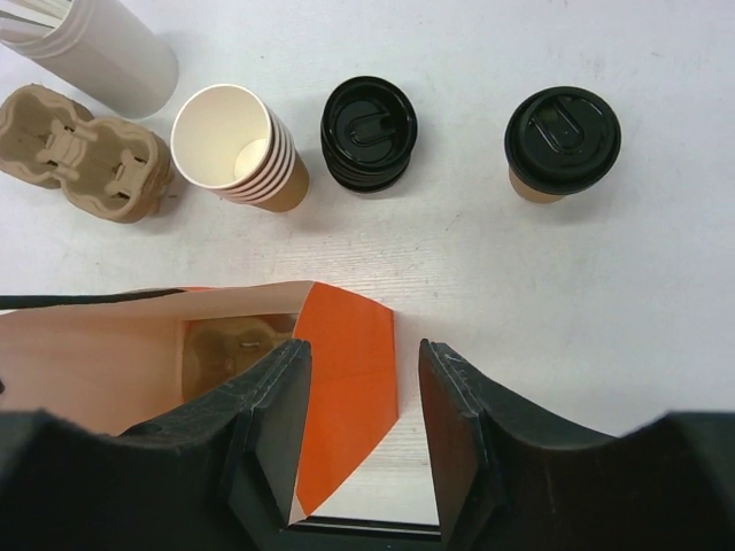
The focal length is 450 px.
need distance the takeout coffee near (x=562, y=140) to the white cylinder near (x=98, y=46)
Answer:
0.444 m
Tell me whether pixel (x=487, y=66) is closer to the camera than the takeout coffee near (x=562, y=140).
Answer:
Nope
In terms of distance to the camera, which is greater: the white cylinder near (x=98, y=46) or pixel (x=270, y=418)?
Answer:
The white cylinder near (x=98, y=46)
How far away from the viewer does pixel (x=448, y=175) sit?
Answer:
0.470 m
